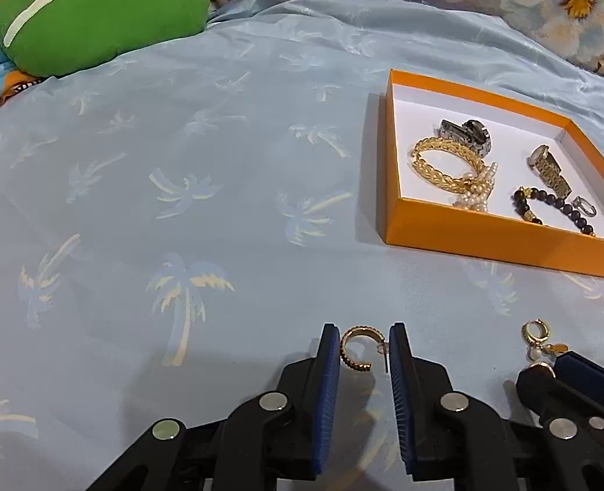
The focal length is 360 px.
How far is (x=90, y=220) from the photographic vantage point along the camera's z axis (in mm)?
187

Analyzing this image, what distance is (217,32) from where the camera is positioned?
1.330 feet

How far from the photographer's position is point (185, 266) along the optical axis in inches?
6.60

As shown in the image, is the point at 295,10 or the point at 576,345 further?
the point at 295,10

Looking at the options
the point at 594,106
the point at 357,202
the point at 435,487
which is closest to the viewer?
the point at 435,487

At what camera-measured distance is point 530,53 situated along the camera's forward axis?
38.0 centimetres

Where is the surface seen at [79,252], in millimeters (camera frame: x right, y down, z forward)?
(-125, 4, 170)

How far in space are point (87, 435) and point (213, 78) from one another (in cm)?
33.0

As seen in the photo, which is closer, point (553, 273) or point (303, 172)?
point (553, 273)

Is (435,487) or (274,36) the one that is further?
(274,36)

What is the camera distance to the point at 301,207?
20.1cm

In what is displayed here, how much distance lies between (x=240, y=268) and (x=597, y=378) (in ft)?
0.558

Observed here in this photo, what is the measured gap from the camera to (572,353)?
0.120 metres

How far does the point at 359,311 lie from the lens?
0.154 metres

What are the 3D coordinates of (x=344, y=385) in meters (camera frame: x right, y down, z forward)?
(0.015, 0.054, 0.131)

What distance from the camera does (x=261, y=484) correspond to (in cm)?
5.3

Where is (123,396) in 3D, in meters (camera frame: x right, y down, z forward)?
(-0.075, 0.060, 0.122)

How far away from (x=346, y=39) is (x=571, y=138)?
1.024 ft

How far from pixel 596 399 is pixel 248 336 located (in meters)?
0.153

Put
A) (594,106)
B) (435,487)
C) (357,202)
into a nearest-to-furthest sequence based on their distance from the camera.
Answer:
(435,487) → (357,202) → (594,106)

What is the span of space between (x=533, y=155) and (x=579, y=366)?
21.3 centimetres

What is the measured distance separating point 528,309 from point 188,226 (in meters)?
0.186

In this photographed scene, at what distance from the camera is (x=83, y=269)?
163 millimetres
